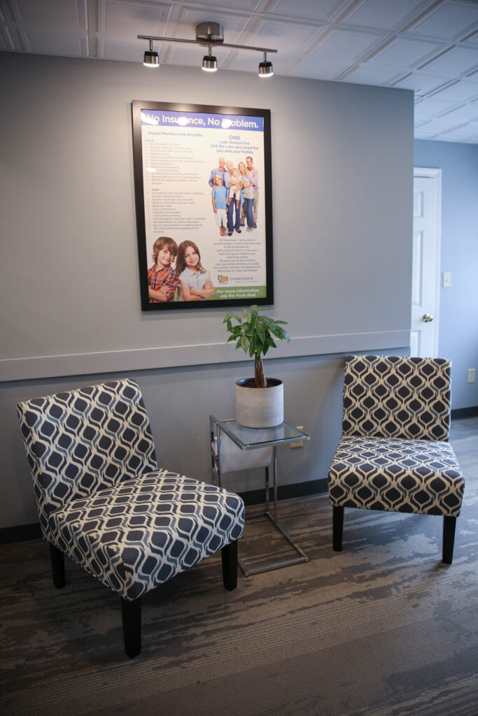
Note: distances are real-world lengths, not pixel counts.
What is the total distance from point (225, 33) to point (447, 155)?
2.63m

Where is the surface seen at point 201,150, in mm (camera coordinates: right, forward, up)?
(-190, 2520, 1062)

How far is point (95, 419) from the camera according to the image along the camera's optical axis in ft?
7.13

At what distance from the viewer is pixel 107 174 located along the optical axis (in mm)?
2406

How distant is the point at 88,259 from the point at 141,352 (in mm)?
528

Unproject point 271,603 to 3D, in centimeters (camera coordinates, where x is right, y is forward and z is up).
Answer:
(13, 201, -101)

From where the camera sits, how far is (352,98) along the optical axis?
9.04 feet

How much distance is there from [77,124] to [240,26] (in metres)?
0.87

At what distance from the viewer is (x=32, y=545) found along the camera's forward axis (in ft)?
8.15

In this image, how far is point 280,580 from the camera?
2164mm

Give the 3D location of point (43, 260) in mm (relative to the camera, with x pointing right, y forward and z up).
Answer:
(-939, 2357, 468)

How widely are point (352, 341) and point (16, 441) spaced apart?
6.26 ft

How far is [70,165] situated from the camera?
2.35 meters

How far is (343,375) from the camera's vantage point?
296 cm

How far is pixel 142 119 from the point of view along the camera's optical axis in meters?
2.40

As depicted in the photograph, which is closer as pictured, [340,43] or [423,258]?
[340,43]

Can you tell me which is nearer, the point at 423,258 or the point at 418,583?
the point at 418,583

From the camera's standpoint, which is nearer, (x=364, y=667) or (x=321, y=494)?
(x=364, y=667)

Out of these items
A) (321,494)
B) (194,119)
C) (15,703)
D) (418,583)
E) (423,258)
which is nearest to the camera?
(15,703)

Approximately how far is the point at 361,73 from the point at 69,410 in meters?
2.25

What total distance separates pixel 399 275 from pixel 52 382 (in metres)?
2.08

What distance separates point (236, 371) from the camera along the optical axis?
275 centimetres

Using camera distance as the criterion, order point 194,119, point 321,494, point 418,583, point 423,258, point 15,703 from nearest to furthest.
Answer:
point 15,703 < point 418,583 < point 194,119 < point 321,494 < point 423,258
